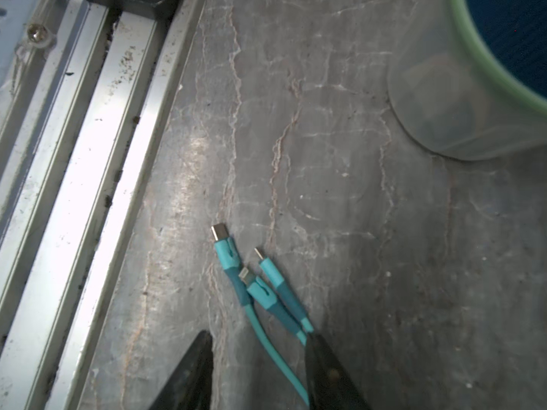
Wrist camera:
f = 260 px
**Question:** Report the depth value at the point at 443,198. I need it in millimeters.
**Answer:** 140 mm

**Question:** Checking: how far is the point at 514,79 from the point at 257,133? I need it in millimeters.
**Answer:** 101 mm

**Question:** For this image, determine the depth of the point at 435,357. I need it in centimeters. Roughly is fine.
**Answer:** 13 cm

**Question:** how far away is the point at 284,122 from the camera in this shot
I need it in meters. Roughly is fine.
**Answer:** 0.14 m

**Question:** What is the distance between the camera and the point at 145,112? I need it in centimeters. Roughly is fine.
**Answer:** 14 cm

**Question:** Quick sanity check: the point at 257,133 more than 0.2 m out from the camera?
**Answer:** no

